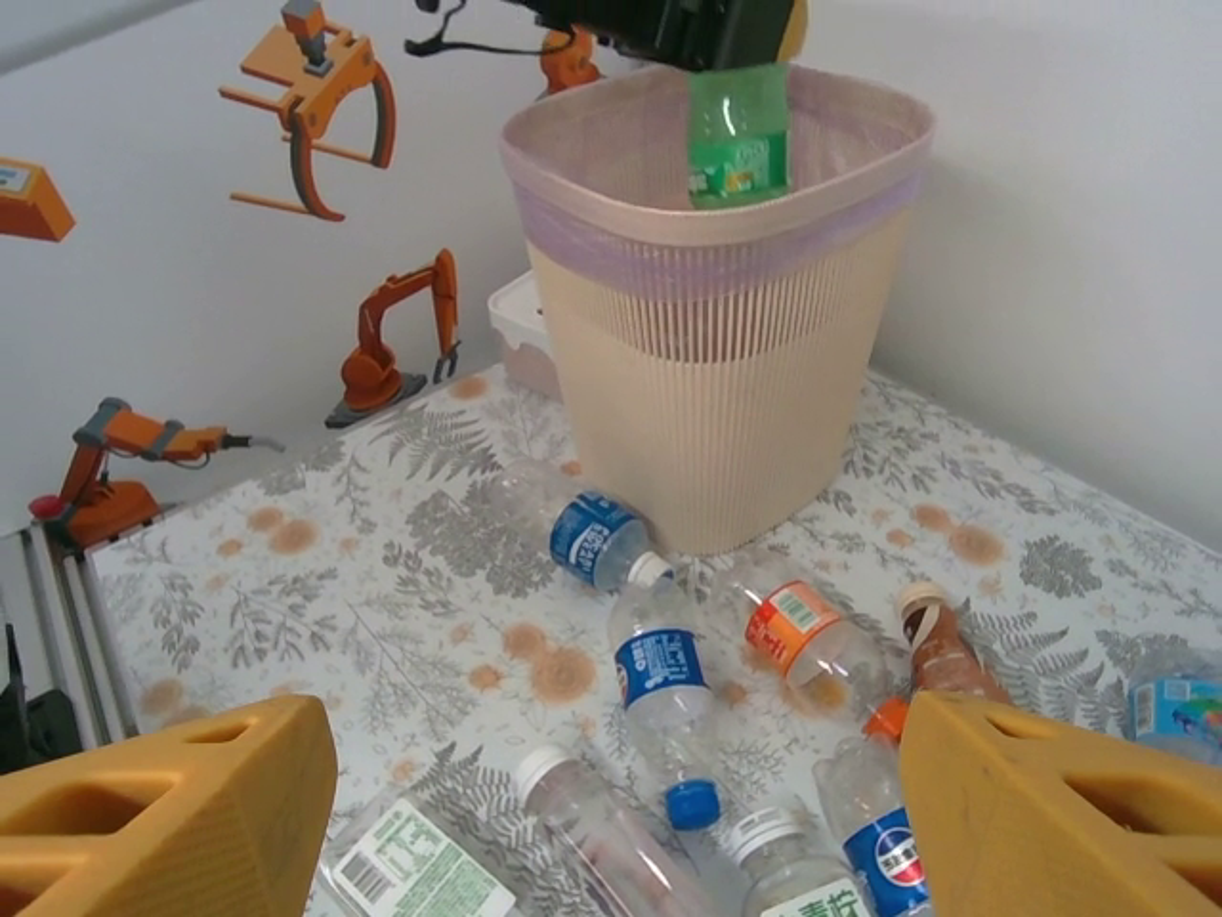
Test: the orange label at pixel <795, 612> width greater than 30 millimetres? yes
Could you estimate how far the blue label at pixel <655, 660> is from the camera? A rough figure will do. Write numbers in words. four hundred seventy-four millimetres
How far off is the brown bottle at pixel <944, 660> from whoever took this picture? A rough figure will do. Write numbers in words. four hundred sixty-seven millimetres
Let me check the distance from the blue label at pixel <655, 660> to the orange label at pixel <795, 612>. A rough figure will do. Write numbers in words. ninety-seven millimetres
